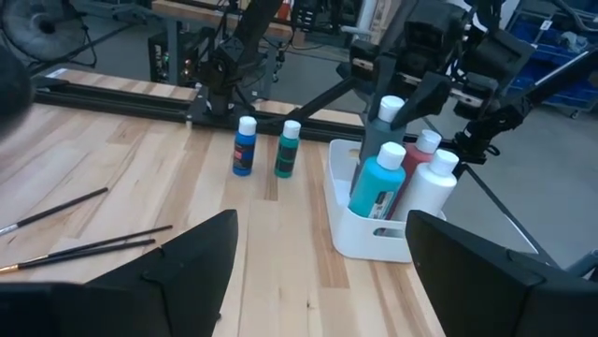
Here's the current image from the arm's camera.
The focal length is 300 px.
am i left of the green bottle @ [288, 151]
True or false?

false

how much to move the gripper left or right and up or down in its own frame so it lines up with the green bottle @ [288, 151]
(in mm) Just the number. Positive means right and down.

[-33, 87]

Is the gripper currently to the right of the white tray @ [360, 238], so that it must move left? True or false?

false

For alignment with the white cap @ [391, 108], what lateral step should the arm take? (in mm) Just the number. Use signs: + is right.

95

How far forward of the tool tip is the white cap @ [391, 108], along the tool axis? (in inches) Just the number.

10.2

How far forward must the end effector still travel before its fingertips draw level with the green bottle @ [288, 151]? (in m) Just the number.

0.395

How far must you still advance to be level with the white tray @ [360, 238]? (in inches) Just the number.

9.6

